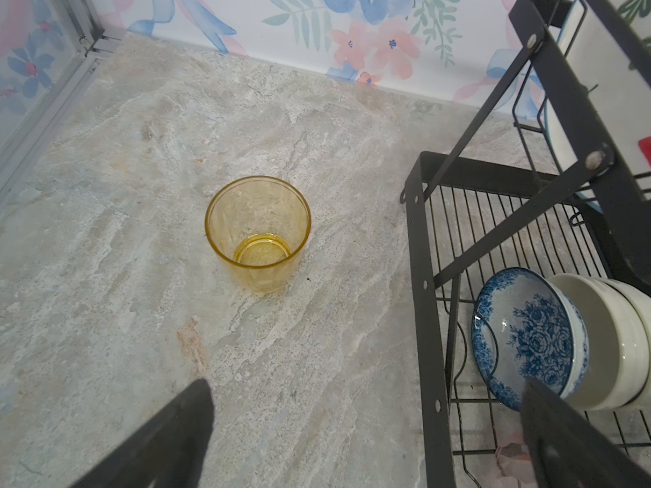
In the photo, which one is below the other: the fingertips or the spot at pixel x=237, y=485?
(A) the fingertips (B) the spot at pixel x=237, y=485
(B) the spot at pixel x=237, y=485

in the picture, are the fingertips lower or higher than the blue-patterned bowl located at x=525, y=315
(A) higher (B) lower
(B) lower

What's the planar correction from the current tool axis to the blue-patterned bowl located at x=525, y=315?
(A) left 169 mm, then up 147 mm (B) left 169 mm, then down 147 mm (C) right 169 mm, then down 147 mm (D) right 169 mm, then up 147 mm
(C) right 169 mm, then down 147 mm

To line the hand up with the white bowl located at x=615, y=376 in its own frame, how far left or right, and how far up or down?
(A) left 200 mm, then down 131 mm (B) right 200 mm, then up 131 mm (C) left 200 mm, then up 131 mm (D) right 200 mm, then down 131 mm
(D) right 200 mm, then down 131 mm

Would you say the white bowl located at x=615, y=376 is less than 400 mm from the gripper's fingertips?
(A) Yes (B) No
(A) Yes

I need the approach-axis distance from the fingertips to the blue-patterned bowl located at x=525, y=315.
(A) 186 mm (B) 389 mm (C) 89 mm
(A) 186 mm

